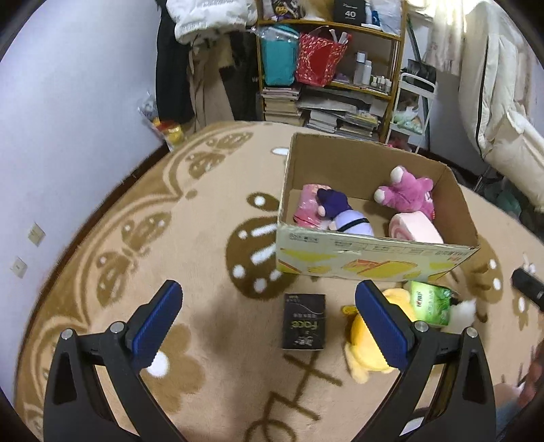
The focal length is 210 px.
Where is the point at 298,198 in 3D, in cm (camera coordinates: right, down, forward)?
(4.5, -3.6, 32.0)

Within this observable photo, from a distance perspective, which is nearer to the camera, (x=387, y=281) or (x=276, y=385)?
(x=276, y=385)

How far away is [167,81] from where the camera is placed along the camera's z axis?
0.756 metres

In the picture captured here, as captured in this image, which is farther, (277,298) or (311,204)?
(311,204)

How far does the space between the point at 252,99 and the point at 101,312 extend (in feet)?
3.825

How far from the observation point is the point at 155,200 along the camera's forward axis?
0.360m

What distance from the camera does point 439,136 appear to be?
3.077 feet

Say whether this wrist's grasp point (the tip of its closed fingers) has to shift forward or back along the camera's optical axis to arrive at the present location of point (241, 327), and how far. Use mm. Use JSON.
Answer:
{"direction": "forward", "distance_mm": 89}

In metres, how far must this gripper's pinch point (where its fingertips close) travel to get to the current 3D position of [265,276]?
0.132

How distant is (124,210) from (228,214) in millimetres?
232

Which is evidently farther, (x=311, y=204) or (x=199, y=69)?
(x=199, y=69)

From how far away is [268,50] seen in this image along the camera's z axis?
72.4 cm

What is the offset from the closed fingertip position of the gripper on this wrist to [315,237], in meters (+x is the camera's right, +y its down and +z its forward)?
(0.039, -0.021, 0.043)

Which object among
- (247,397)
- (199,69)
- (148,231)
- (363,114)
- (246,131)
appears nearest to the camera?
(247,397)

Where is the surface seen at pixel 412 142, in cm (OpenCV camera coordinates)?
(94.9, -52.7, 107.9)

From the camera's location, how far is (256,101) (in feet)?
3.348

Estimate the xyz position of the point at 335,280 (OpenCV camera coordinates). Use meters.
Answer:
(0.084, 0.075, 0.251)

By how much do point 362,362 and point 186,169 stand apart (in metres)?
0.450

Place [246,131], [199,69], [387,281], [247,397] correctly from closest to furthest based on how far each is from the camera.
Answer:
[247,397], [387,281], [246,131], [199,69]

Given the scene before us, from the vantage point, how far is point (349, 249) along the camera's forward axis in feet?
0.594

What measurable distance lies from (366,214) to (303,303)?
0.178m

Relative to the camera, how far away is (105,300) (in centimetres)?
23.2

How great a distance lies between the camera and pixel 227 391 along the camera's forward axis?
17.1 cm

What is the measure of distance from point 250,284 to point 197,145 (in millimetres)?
389

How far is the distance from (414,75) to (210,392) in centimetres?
119.4

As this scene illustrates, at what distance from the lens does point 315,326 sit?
200 mm

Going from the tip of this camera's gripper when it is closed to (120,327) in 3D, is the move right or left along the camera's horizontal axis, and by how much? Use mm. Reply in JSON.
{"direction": "left", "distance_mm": 59}
